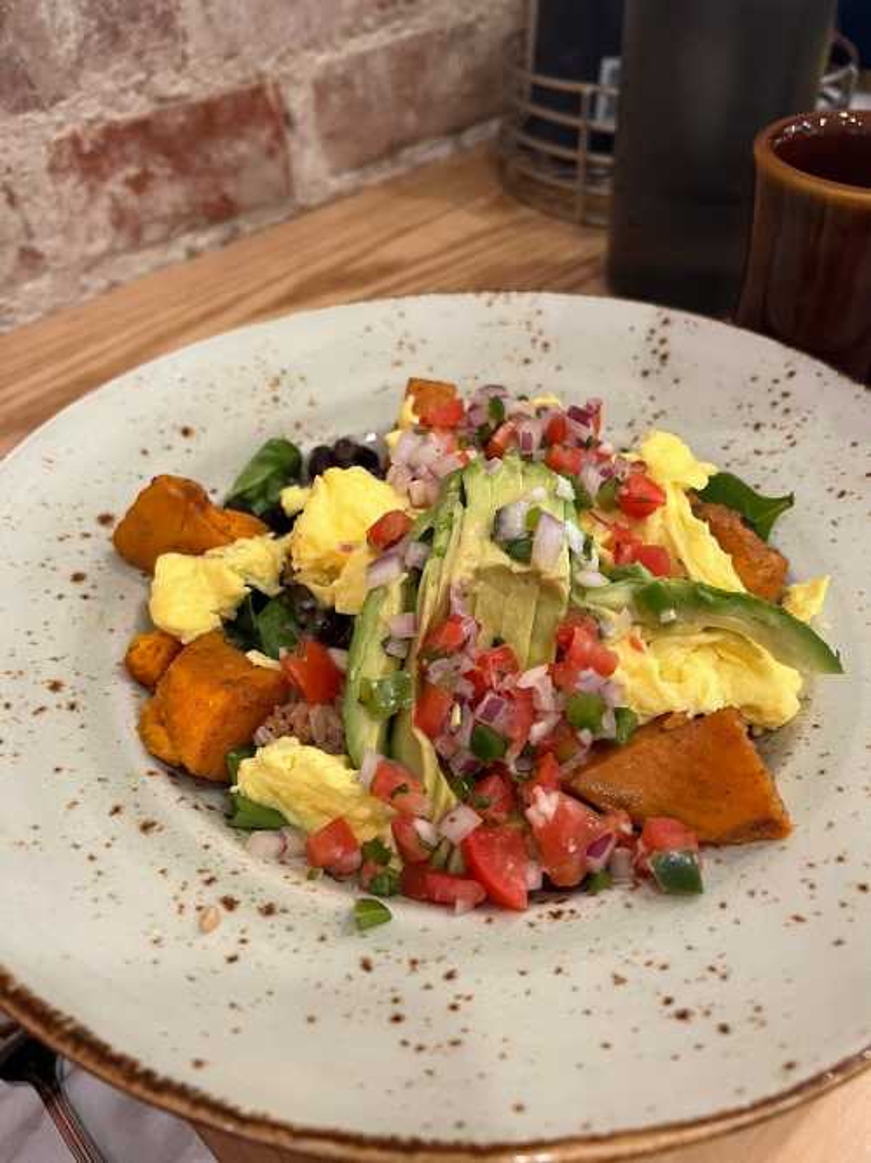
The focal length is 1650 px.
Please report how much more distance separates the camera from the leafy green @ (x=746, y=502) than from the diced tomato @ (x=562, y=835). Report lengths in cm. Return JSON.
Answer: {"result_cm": 8.7}
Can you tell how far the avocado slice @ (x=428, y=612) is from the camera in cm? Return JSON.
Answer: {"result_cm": 41.0}
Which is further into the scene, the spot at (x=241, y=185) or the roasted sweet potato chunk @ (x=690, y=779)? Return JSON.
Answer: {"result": "spot at (x=241, y=185)"}
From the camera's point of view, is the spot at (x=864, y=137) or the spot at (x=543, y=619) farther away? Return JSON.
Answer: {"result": "spot at (x=864, y=137)"}
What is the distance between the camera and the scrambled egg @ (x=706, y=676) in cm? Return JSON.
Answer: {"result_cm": 41.2}
